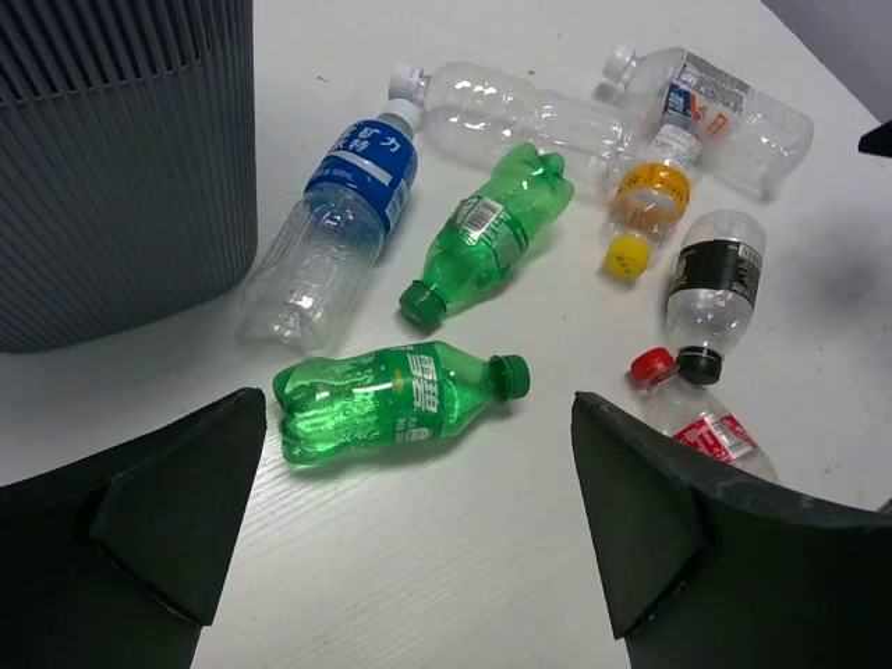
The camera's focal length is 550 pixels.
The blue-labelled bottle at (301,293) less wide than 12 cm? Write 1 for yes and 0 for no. 1
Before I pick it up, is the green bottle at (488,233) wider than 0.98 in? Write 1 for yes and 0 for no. 1
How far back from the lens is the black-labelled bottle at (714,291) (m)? 0.398 m
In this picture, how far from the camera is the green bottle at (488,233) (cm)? 37.2 cm
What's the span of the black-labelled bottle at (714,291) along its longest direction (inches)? 5.5 in
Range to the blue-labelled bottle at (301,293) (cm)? 36.2 cm
